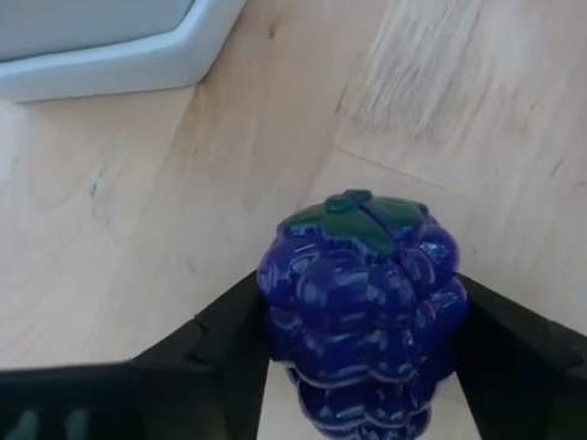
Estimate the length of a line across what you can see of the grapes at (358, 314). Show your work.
Real span ≈ 4.2 cm
Endpoints: (268, 314), (466, 314)
Span in the image = 466 − 268 = 198 px
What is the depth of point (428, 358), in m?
0.08
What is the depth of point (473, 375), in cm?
8.3
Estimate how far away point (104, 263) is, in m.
0.12
